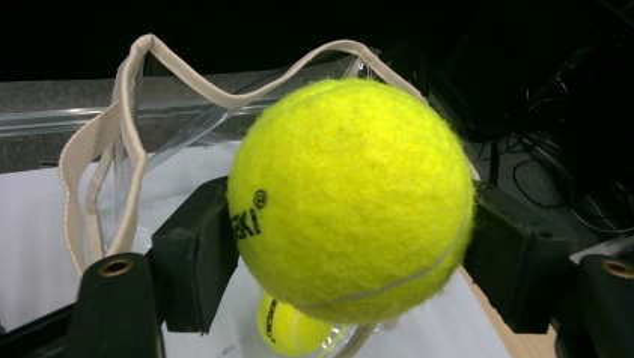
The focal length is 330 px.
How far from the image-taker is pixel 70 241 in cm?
14.6

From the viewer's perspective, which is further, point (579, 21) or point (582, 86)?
point (582, 86)

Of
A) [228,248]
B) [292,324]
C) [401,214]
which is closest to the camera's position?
[401,214]

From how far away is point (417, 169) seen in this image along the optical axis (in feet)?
0.220

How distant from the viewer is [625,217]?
143.4cm

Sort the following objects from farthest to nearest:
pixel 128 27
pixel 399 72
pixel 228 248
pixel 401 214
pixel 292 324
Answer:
pixel 399 72
pixel 128 27
pixel 292 324
pixel 228 248
pixel 401 214

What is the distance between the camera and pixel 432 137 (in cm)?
7.2

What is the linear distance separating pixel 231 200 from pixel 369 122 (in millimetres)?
40

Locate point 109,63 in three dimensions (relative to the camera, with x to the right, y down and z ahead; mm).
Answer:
(-728, -404, 1138)

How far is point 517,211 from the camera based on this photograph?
77mm

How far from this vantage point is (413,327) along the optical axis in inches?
13.27

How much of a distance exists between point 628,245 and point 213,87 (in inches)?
65.72

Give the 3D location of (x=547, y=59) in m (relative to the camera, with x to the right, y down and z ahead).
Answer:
(0.845, -0.439, 1.189)

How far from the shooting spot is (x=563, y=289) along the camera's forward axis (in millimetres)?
68

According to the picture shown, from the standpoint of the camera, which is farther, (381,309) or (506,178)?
(506,178)

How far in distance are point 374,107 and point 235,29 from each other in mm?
1208

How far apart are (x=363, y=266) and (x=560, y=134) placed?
1.978 metres

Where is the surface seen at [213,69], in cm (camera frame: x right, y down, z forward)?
(-39.6, -41.6, 124.4)

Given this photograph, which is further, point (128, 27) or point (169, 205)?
point (128, 27)

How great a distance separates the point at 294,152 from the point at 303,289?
31 mm

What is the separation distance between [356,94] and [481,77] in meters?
1.527

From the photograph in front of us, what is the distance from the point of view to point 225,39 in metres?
1.152

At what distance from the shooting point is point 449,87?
1.505m
